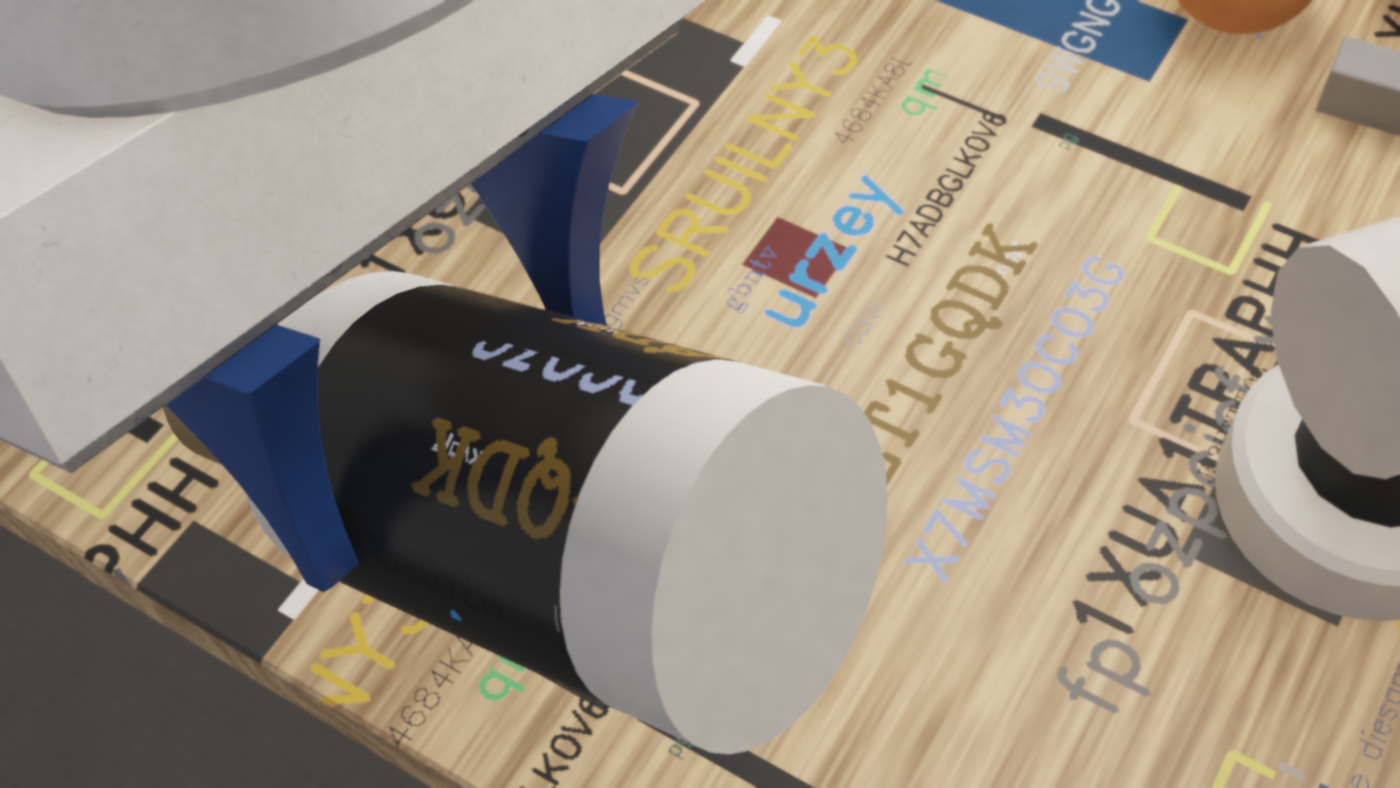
The range from the camera to the bottle at (597, 502) is 19.8 cm.
The point at (203, 118) appears at a camera distance of 17.9 cm.
When the point at (658, 337) and the point at (582, 665) are compared by distance to the camera, the closer is the point at (582, 665).
Measured from the camera, the point at (28, 553) is 167.0 cm away.
From the look of it, the point at (1205, 714) is 59.2 cm from the camera.
